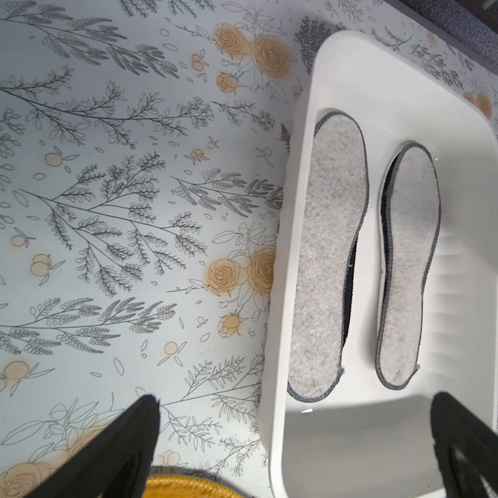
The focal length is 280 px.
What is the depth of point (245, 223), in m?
0.249
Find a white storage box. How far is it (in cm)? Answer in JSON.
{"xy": [349, 445], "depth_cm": 27.3}
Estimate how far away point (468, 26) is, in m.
0.428
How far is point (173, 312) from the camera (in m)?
0.219
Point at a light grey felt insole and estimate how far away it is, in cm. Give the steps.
Position in the image: (338, 185)
Opposite edges: (311, 400), (347, 115)
Span in pixels = sqrt((347 - 311)^2 + (400 - 115)^2) = 287 px
Physical span ≈ 25.6 cm
Distance from the camera = focal length * physical span / span in pixels = 280 * 25.6 / 287 = 25.0 cm
